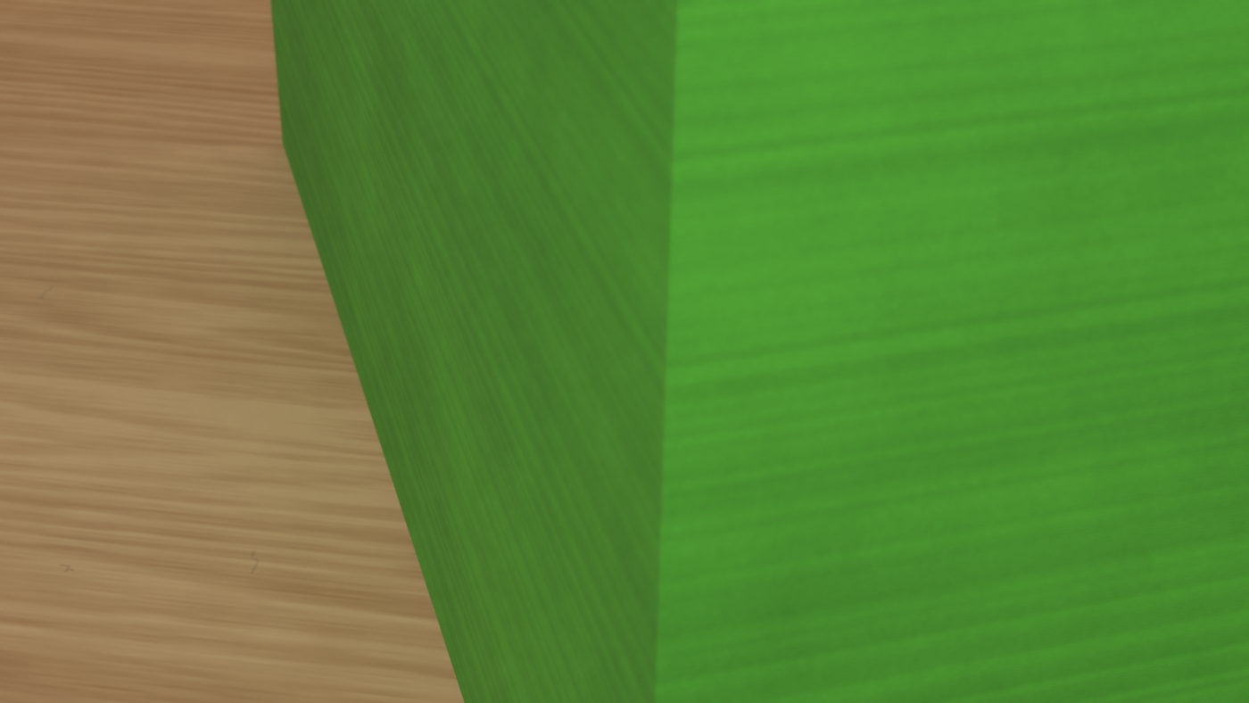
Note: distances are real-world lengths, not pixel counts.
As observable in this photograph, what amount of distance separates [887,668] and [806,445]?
0.04 meters

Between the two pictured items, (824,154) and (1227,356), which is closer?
(824,154)

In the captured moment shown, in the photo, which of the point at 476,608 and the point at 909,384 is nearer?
the point at 909,384

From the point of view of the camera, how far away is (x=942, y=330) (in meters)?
0.22

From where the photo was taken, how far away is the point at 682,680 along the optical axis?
0.780 ft

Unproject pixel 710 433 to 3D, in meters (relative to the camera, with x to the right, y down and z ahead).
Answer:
(0.010, 0.009, 0.219)

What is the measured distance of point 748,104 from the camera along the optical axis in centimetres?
19.9

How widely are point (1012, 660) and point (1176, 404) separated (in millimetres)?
41

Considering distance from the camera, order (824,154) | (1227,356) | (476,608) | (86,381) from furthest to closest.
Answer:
(86,381) > (476,608) > (1227,356) > (824,154)

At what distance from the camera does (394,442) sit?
0.45m

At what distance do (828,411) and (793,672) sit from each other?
39 millimetres

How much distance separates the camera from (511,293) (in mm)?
291

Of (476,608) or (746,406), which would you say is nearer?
(746,406)

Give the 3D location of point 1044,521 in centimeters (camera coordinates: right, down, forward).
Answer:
(5.3, 2.1, 24.1)

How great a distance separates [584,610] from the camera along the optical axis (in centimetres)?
27.1

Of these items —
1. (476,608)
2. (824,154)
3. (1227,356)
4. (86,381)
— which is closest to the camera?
(824,154)

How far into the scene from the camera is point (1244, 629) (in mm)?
263

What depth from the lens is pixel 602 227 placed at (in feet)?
0.76

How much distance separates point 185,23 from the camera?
70.6 cm

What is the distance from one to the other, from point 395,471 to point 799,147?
266 millimetres

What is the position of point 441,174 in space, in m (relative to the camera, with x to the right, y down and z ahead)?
(-0.032, -0.031, 0.338)

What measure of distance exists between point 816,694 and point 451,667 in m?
0.17

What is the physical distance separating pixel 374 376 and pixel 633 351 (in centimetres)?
25.2
